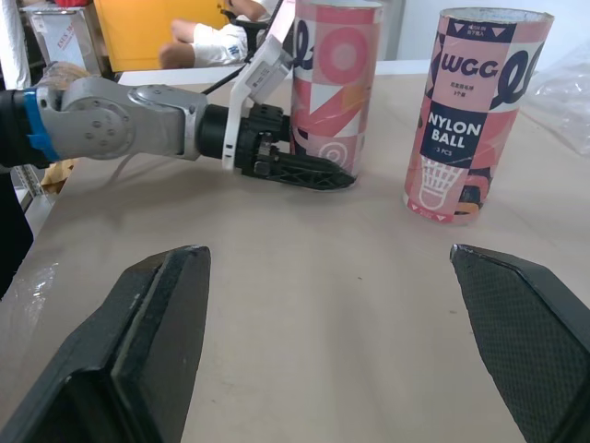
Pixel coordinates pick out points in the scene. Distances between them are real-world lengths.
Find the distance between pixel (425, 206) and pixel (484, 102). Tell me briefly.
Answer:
Around 9 cm, point to point.
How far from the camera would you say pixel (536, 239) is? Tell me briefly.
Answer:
Pixel (536, 239) sits about 27 cm away.
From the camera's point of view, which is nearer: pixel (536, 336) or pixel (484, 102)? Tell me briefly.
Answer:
pixel (536, 336)
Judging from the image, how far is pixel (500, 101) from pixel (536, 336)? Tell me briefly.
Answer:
approx 20 cm
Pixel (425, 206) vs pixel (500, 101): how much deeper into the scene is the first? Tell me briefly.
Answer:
6 cm more distance.
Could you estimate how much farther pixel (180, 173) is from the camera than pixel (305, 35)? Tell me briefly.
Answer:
It's 9 cm farther away.
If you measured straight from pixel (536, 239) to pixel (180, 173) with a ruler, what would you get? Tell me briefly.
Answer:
Best guess: 31 cm.
